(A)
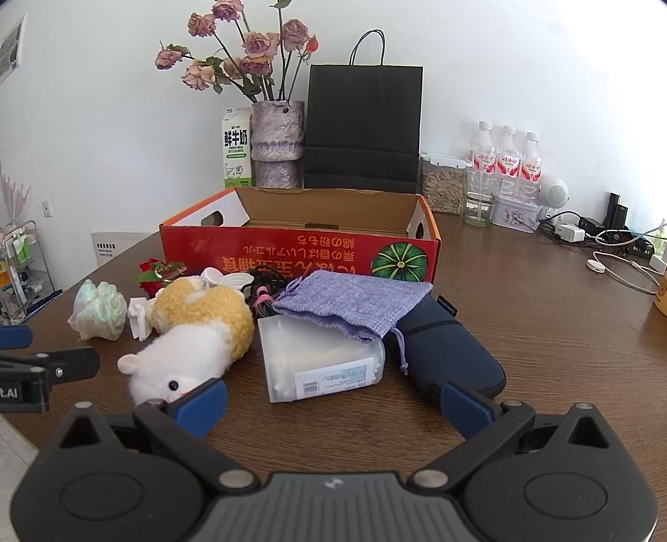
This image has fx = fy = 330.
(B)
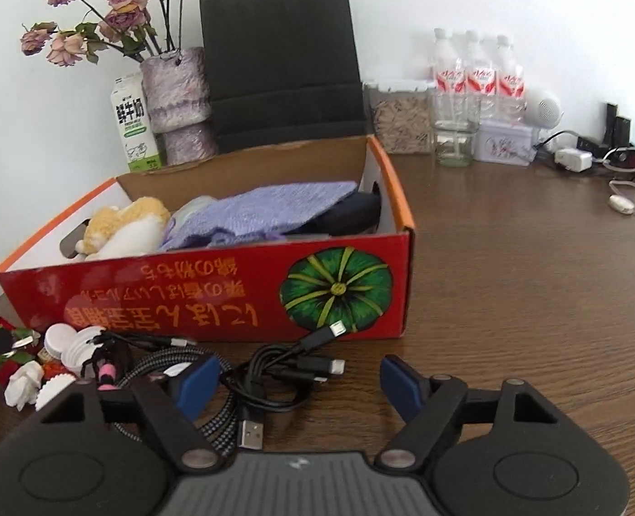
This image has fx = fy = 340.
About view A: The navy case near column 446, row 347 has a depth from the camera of 235 mm.
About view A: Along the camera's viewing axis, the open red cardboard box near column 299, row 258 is 354 mm out.
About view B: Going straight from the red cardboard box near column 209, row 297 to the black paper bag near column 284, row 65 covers 444 mm.
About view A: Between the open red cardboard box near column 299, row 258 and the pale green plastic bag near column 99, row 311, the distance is 215 mm.
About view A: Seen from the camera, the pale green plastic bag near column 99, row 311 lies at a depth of 251 mm.
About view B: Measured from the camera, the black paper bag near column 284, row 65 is 477 mm away.
